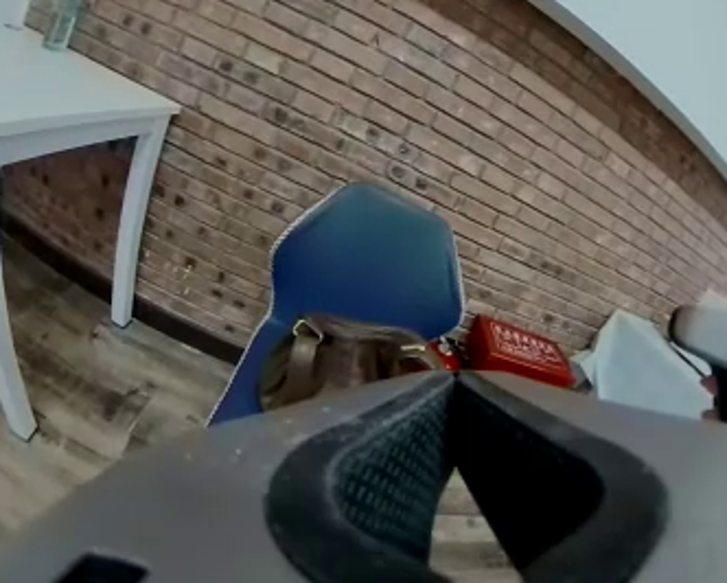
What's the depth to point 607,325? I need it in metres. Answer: 1.060
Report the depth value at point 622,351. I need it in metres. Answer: 0.993
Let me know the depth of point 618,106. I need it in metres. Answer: 0.686
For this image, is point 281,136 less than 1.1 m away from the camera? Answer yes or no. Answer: yes
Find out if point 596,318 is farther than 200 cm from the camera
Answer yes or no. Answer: no
